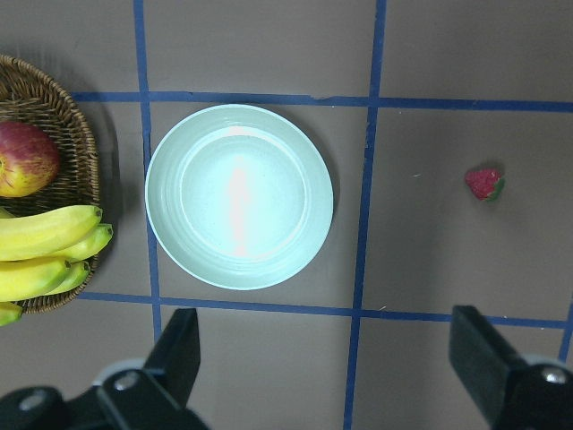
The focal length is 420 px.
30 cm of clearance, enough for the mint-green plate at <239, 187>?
yes

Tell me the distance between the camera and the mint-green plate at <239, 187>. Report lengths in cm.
45.0

